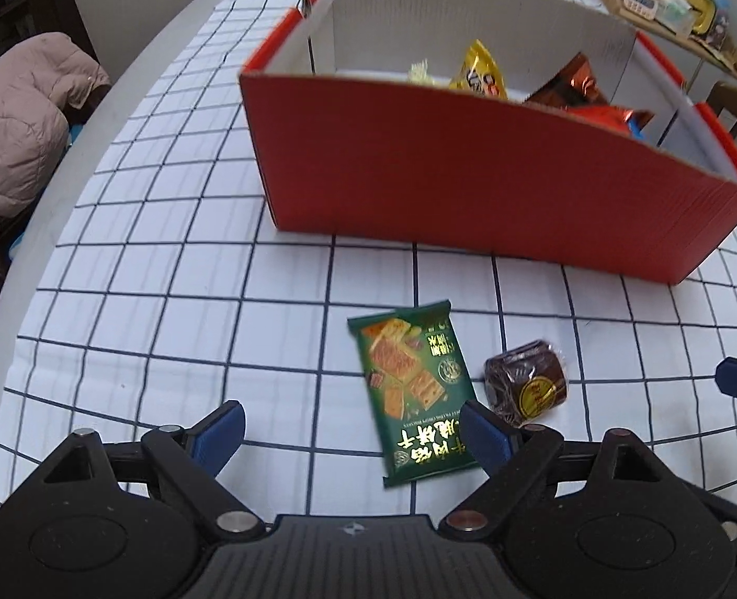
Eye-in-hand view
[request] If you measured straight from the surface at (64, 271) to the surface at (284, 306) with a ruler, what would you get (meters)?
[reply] I'd say 0.170 m.
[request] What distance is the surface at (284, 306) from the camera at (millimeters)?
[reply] Depth: 204 mm.
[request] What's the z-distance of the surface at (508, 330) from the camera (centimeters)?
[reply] 20.1 cm or so.
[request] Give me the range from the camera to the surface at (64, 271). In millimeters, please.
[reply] 213 mm or so.
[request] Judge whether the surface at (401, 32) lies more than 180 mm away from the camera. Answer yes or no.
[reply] yes
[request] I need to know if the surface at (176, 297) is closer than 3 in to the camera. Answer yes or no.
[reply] no
